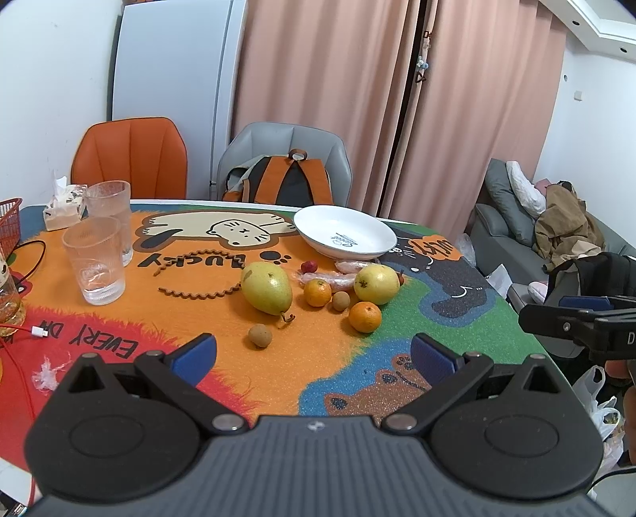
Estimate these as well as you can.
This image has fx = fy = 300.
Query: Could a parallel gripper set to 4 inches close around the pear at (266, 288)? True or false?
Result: True.
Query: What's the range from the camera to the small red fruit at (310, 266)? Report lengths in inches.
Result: 18.5 inches.
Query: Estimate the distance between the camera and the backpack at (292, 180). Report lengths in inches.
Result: 37.1 inches.
